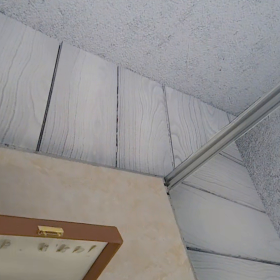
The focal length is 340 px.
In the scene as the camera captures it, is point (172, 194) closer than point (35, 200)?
No

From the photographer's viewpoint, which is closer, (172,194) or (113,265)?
(113,265)

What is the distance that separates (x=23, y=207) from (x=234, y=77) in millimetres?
523

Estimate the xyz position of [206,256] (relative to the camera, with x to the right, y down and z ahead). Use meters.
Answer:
(0.172, 0.291, 0.881)

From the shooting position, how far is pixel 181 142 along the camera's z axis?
36.78 inches

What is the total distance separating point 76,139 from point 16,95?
183 millimetres

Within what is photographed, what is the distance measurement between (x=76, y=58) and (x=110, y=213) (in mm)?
332

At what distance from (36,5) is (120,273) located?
0.500m

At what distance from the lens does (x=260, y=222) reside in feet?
2.682

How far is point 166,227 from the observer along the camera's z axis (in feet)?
2.904

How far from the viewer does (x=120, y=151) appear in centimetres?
86.8

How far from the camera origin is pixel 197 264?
891mm

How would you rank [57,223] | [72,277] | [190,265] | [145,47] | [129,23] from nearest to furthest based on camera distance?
[57,223] < [72,277] < [129,23] < [145,47] < [190,265]

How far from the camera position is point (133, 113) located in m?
0.793

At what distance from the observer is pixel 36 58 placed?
0.607 m

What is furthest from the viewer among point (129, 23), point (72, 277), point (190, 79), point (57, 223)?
point (190, 79)

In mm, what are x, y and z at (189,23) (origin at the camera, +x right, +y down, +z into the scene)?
(82, -186, 660)

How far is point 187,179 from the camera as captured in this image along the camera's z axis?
969 millimetres

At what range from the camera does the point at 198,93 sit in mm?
811

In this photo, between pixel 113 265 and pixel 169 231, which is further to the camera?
pixel 169 231

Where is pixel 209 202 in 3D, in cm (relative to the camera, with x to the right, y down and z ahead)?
(17.9, 16.1, 91.0)

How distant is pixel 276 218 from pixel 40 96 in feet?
1.936

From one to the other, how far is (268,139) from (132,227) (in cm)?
38.4
